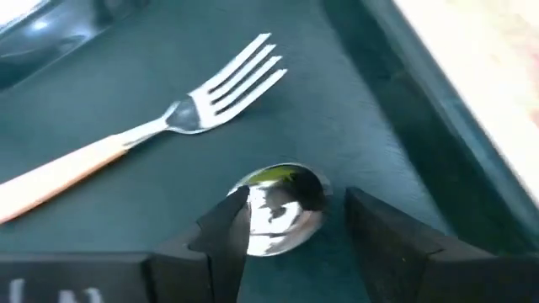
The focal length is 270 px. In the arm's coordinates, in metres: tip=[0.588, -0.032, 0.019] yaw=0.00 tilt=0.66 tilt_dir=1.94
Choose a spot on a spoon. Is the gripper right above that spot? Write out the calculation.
Spoon: at (277, 206)
Where the gripper would land: (300, 199)
Offset right in the picture ~ -0.010 m
Offset up in the picture ~ -0.002 m
Picture right, in the arm's axes = (cos(yaw), sin(yaw)) = (cos(0.00), sin(0.00)) = (1.000, 0.000)
Picture up, in the arm's axes = (-sin(yaw), cos(yaw)) = (0.000, 1.000)
Move = offset right * picture right + offset up * picture up = -0.010 * (1.000, 0.000) + (-0.002) * (0.000, 1.000) = (-0.010, -0.002) m
Target = tip + move = (0.588, -0.032) + (-0.010, -0.002) = (0.578, -0.034) m
Length of the move = sqrt((-0.010)**2 + (-0.002)**2) = 0.010 m
Lined up (within 0.02 m)? 0.010 < 0.02, so yes
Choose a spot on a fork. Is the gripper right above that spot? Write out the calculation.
Fork: at (145, 132)
Where the gripper would land: (300, 199)
Offset right in the picture ~ -0.079 m
Offset up in the picture ~ 0.035 m
Picture right, in the arm's axes = (cos(yaw), sin(yaw)) = (cos(0.00), sin(0.00)) = (1.000, 0.000)
Picture up, in the arm's axes = (-sin(yaw), cos(yaw)) = (0.000, 1.000)
Move = offset right * picture right + offset up * picture up = -0.079 * (1.000, 0.000) + 0.035 * (0.000, 1.000) = (-0.079, 0.035) m
Target = tip + move = (0.588, -0.032) + (-0.079, 0.035) = (0.509, 0.003) m
Length of the move = sqrt((-0.079)**2 + 0.035**2) = 0.086 m
Lined up (within 0.02 m)? 0.086 >= 0.02, so no
